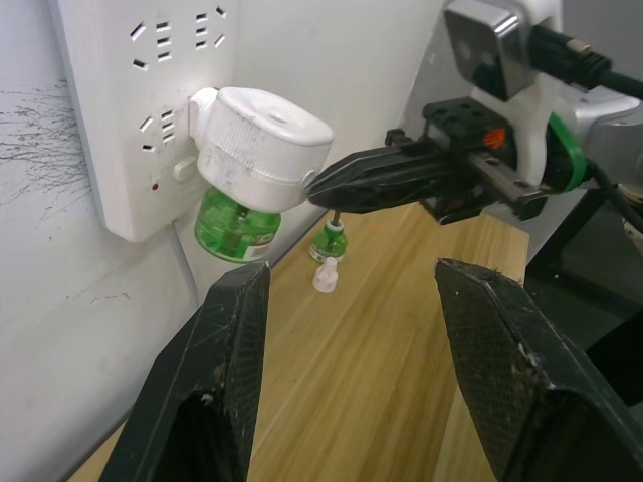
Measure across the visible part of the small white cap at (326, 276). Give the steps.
Actual size ≈ 4.2 cm
Edges: (320, 292), (334, 258)
Size in the image = sqrt((334 - 320)^2 + (292 - 258)^2) = 37 px
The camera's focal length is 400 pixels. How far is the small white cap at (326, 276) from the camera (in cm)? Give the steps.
Distance = focal length * actual size / size in the image = 400 * 4.2 / 37 = 45.4 cm
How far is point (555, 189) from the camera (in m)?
0.218
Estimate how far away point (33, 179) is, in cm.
17.7
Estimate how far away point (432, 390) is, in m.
0.380
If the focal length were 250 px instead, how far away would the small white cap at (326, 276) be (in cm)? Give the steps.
Distance = focal length * actual size / size in the image = 250 * 4.2 / 37 = 28.4 cm
